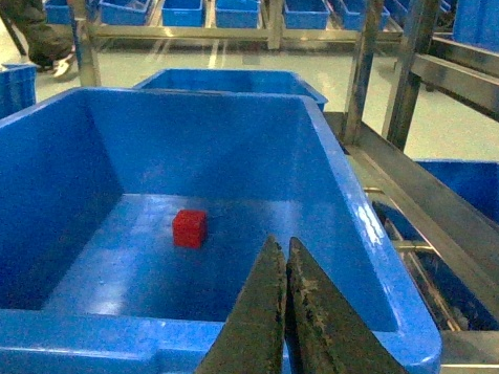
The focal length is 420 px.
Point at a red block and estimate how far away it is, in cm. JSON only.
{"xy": [189, 224], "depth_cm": 52.1}
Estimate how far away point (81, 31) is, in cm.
96.7
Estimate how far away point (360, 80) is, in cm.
101.0
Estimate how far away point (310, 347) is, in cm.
7.3
